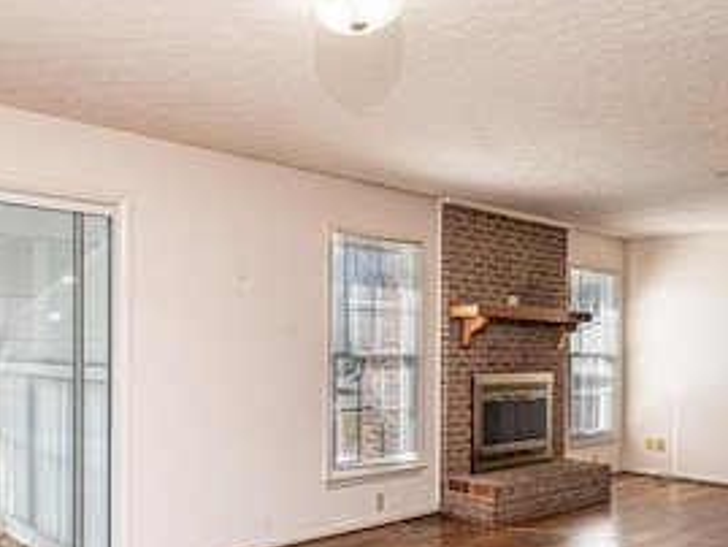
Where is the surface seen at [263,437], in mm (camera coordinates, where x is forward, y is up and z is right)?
(4458, -1038, -645)

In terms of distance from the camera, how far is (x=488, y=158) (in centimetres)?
479

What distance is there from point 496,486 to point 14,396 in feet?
11.7

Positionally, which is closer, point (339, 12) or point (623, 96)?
point (339, 12)

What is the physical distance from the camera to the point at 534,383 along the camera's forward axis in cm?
672

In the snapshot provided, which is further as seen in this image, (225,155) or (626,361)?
(626,361)

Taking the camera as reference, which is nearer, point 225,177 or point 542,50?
point 542,50

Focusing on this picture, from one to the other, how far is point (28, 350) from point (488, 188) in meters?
3.48

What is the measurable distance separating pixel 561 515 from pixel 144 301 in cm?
379

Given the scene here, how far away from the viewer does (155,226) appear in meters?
3.95

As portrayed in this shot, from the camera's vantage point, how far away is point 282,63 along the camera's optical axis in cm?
310

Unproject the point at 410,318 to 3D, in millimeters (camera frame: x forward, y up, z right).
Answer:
(5726, -368, 296)

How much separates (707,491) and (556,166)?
3894mm

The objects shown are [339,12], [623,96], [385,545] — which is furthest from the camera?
[385,545]

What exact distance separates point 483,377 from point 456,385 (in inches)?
14.7

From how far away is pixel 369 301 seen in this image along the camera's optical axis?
17.9ft

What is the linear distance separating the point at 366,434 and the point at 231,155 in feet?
7.39

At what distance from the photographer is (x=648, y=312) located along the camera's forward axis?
8.22 m

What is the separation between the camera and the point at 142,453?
3733 millimetres

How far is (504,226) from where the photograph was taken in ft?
21.7

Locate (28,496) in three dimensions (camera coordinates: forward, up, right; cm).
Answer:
(346, -118, -177)

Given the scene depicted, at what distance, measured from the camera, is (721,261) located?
7818mm

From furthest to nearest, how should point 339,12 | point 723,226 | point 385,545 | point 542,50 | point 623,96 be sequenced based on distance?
point 723,226
point 385,545
point 623,96
point 542,50
point 339,12
